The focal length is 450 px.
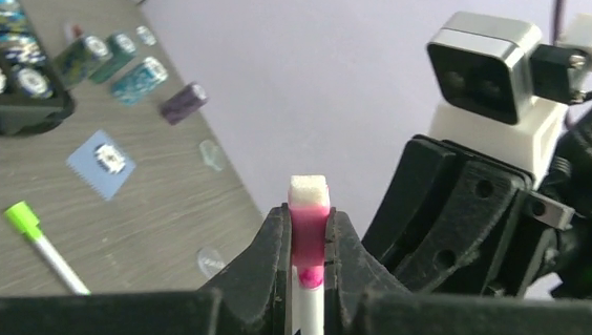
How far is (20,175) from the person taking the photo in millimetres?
432

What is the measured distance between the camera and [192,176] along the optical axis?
0.693 meters

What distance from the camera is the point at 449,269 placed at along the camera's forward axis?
0.579 ft

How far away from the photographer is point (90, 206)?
19.16 inches

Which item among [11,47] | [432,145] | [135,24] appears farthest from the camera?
[135,24]

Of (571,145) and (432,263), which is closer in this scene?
(432,263)

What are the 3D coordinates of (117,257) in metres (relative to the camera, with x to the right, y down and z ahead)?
(-0.186, 0.094, 0.480)

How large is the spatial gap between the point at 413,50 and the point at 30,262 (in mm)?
625

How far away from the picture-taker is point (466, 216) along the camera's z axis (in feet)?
0.591

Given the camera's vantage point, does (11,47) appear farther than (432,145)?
Yes

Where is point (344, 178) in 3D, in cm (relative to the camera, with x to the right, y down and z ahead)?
(8.8, 1.9, 80.7)

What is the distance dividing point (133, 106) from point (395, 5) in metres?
0.454

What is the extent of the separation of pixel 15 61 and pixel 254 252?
0.427 metres

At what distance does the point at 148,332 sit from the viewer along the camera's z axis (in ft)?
0.109

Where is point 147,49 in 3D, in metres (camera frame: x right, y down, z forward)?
(-0.256, -0.204, 0.794)

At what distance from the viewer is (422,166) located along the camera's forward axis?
201 mm

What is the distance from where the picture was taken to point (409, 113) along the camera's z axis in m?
0.768

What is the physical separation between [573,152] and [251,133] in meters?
0.662

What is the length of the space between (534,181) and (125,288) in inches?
15.99

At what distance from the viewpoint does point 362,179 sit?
79.8 cm

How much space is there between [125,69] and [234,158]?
0.255 metres

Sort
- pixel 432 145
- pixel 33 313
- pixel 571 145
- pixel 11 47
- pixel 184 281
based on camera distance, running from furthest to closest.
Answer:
pixel 184 281 > pixel 11 47 > pixel 571 145 > pixel 432 145 > pixel 33 313

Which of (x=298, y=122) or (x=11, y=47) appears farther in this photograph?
(x=298, y=122)
